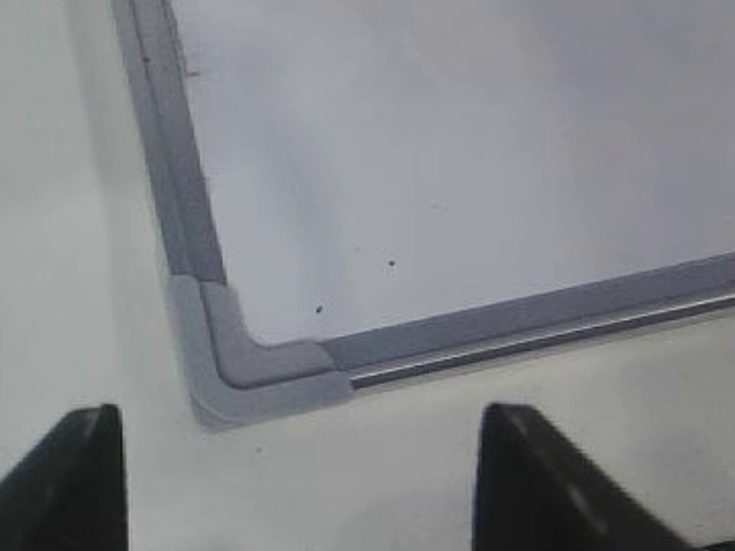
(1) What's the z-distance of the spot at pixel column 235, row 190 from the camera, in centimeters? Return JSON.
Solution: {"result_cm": 31.7}
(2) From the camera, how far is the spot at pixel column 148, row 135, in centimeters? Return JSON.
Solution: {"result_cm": 31.9}
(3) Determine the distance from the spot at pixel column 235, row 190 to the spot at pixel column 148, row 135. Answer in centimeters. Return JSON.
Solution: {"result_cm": 3.4}
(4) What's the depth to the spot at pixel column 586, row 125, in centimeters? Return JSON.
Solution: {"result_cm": 33.8}
